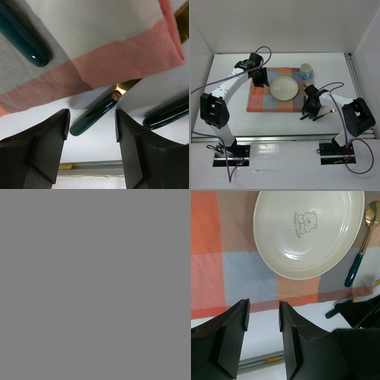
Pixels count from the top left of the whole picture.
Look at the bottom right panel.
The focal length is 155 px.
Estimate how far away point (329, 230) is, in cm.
28.6
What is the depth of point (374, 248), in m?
0.339
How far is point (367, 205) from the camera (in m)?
0.285
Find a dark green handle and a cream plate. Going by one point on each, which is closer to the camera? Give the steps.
Dark green handle: at (354, 270), depth ≈ 34.9 cm
Cream plate: at (308, 230), depth ≈ 27.5 cm
Depths: 27.5 < 34.9
Closer: cream plate
